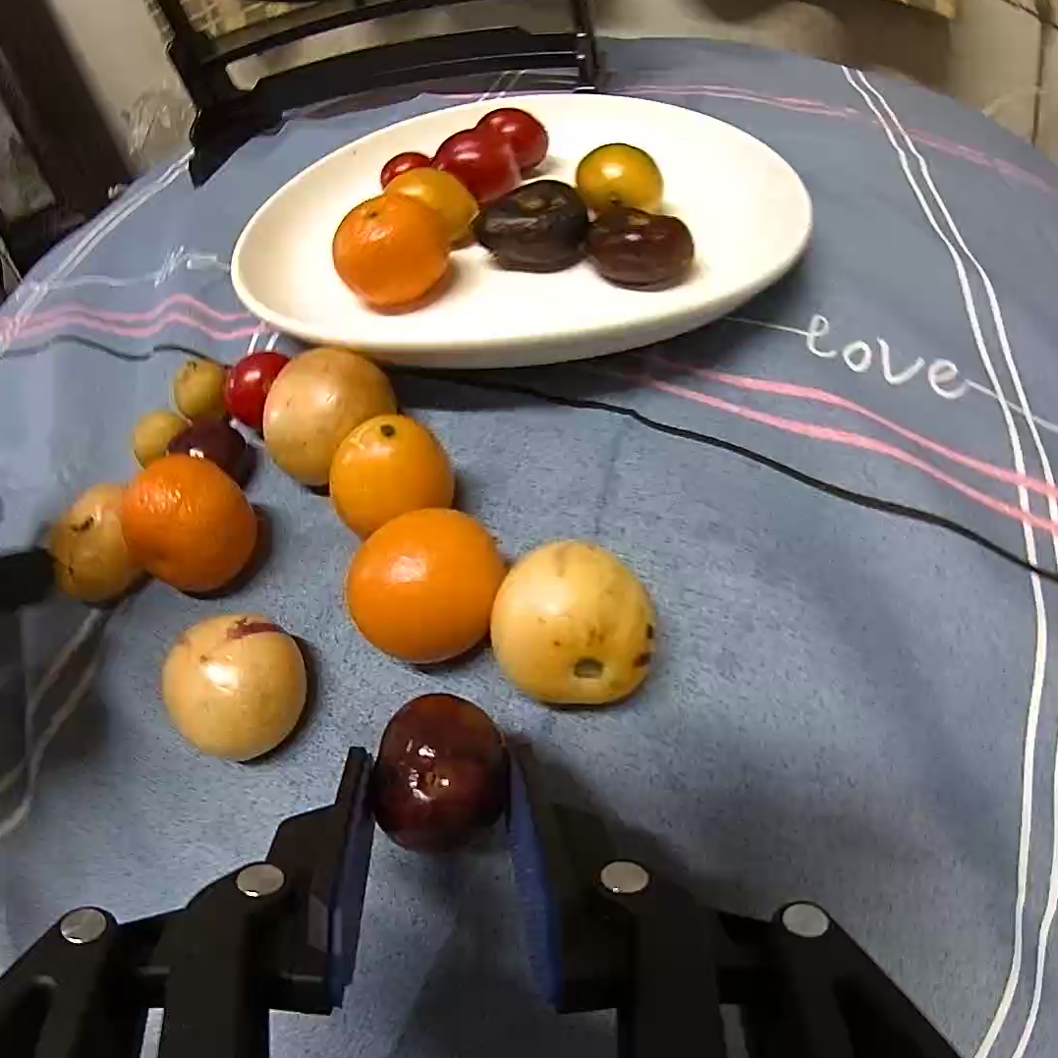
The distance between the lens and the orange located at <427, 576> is 13.8 cm.
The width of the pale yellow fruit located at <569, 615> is 3.6 cm.
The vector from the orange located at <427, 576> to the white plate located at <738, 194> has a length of 23.3 cm.
